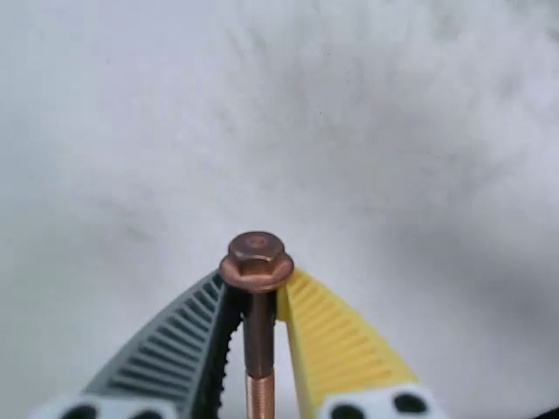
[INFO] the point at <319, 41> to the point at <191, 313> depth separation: 11.4 cm
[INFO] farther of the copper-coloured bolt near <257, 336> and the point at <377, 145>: the point at <377, 145>
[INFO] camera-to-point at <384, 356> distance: 8.4 cm
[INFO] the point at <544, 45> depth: 20.1 cm
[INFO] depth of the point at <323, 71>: 21.7 cm
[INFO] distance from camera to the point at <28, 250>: 25.4 cm
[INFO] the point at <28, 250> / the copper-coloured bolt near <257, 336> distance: 20.5 cm
